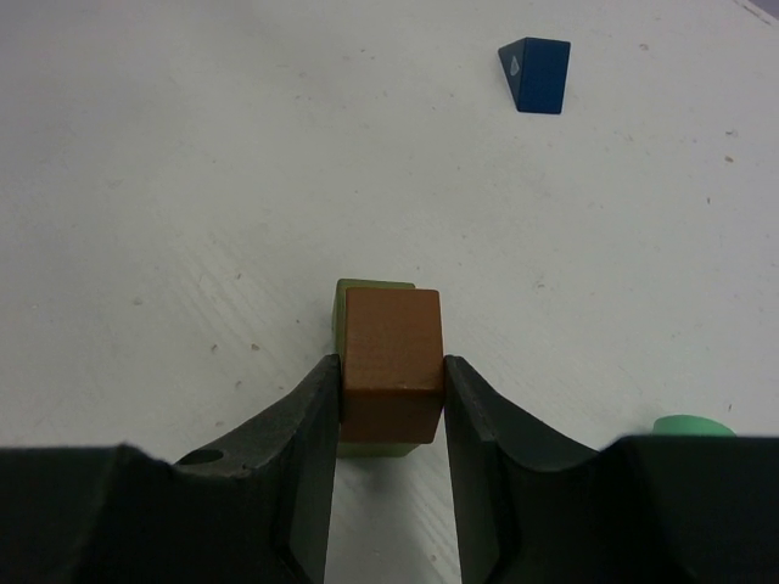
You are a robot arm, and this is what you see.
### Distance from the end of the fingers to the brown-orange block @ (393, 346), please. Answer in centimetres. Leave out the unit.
1.1

